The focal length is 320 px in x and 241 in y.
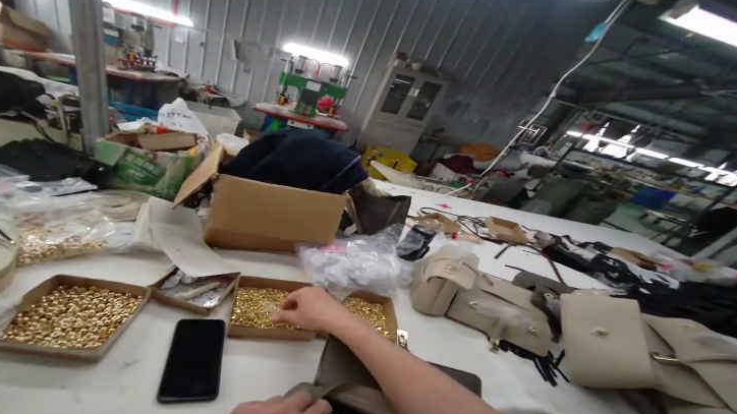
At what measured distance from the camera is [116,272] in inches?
21.03

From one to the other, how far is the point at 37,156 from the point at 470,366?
1.303m

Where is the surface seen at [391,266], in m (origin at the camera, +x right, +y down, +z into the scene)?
(0.048, 0.186, 0.741)

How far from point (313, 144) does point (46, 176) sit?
0.716 metres

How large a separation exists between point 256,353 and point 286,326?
0.258 ft

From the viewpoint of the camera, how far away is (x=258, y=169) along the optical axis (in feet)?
2.438

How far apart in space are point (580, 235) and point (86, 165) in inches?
96.28

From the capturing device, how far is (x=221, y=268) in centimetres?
64.6

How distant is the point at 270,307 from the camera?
0.608 meters

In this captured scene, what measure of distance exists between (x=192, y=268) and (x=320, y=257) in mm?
281

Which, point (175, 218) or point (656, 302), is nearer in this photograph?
point (175, 218)

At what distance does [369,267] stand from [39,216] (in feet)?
2.556

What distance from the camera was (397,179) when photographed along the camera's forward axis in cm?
198.8

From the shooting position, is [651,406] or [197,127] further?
[197,127]

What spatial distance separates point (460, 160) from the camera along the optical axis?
228.61 inches

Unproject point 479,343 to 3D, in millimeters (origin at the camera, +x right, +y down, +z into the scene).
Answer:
(243, 411, 737)

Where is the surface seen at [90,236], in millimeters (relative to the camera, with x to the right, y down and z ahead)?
(-602, 85, 601)

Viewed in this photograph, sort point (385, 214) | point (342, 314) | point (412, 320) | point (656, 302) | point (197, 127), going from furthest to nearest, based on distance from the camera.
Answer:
1. point (197, 127)
2. point (656, 302)
3. point (385, 214)
4. point (412, 320)
5. point (342, 314)

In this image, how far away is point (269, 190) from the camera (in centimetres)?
66.9

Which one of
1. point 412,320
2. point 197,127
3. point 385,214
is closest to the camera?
point 412,320

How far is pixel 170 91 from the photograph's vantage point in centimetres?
464.3

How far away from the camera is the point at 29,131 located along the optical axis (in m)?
0.827
